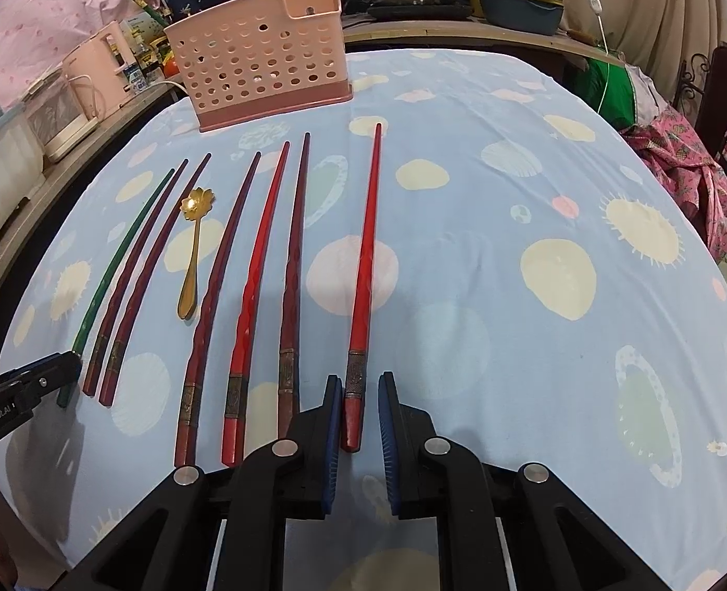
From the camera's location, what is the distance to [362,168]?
20.8cm

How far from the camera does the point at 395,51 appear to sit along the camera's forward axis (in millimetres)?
432

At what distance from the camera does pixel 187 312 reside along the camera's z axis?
0.153m

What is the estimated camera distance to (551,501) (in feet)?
0.167

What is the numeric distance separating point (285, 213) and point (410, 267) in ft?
0.291

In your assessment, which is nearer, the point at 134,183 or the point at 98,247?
the point at 98,247

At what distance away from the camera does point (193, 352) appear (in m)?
0.140

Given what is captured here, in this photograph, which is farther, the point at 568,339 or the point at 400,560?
the point at 568,339

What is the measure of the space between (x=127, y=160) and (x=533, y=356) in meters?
0.492

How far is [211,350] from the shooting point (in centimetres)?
14.2

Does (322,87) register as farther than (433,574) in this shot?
Yes

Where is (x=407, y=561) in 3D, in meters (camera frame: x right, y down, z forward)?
(0.015, 0.090, 0.082)

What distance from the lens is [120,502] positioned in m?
0.098

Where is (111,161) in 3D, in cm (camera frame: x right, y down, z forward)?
(-38.9, -21.3, 35.4)

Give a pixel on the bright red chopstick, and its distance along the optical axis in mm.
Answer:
(363,280), 154 mm

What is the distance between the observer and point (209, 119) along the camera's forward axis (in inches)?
11.95

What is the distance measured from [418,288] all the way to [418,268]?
0.011 metres
